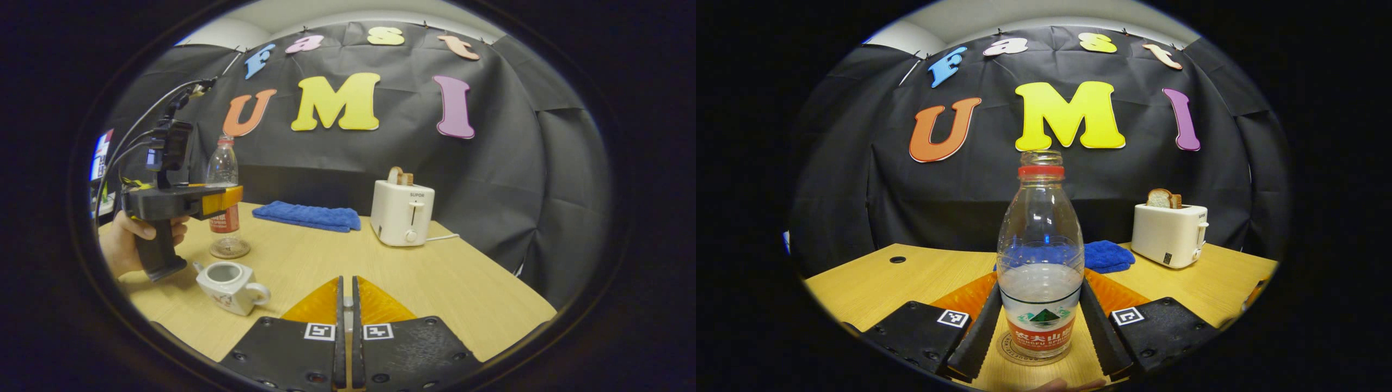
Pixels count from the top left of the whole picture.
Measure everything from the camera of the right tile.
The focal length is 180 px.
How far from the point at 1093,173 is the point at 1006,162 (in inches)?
9.79

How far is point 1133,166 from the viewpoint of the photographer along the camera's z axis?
0.463 m

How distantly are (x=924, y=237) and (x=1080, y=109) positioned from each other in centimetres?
71.3

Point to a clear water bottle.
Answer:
(1039, 256)

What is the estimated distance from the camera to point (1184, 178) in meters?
0.447

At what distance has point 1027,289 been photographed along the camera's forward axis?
8.4 centimetres

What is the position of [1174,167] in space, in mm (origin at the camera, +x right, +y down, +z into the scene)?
(440, -114, 446)

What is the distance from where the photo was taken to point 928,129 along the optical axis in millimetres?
475

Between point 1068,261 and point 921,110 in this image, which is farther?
point 921,110

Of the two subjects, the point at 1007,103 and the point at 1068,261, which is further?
the point at 1007,103

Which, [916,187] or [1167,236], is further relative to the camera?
[916,187]

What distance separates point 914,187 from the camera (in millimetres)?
461

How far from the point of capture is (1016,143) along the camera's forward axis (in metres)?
0.473

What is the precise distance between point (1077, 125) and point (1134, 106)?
241 mm

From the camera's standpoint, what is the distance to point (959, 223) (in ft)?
1.561

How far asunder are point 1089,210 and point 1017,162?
0.251m

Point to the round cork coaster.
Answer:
[1022, 357]

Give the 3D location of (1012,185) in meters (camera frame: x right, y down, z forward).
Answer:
(-0.082, -0.038, 0.467)

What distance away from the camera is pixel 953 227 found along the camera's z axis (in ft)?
1.569
